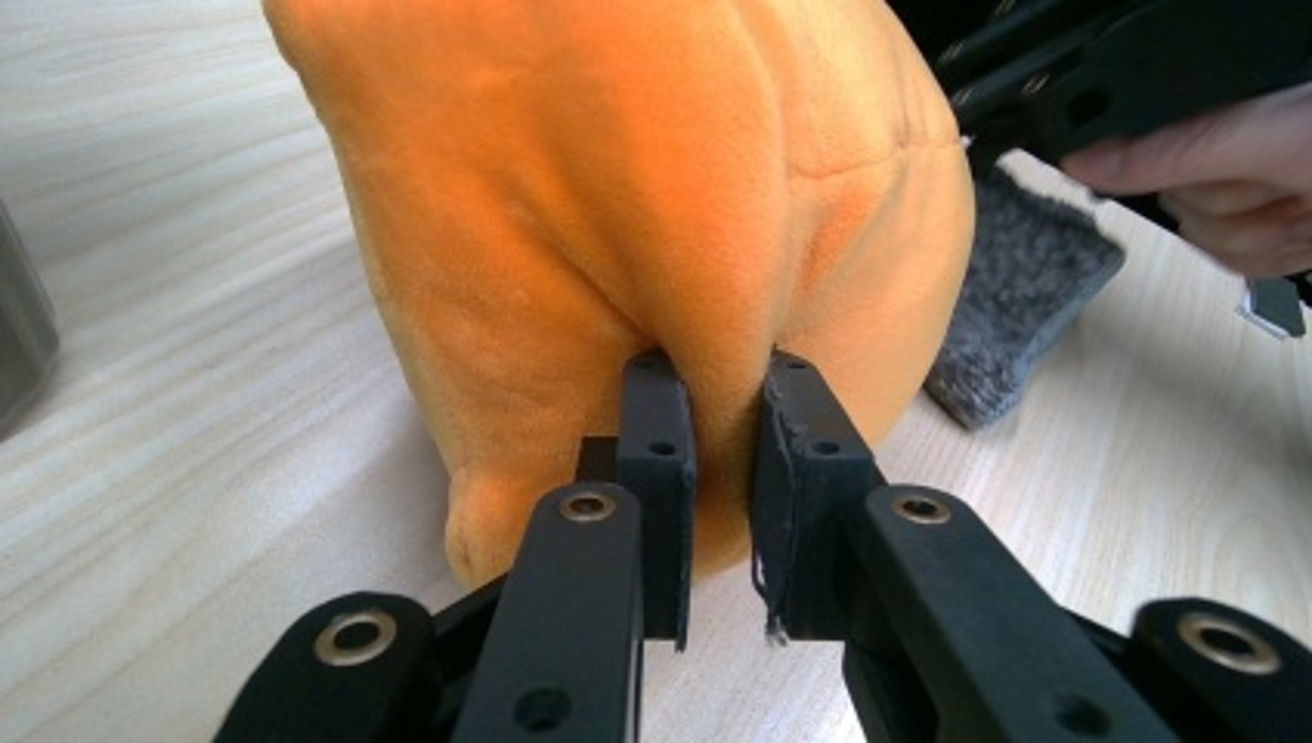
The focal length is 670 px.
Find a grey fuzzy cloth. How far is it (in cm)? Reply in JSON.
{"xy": [1044, 261], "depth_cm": 20.0}
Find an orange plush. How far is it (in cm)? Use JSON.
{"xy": [648, 174], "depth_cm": 9.7}
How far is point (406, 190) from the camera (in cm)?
8.6
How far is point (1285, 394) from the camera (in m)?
0.257
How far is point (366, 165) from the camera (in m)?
0.087
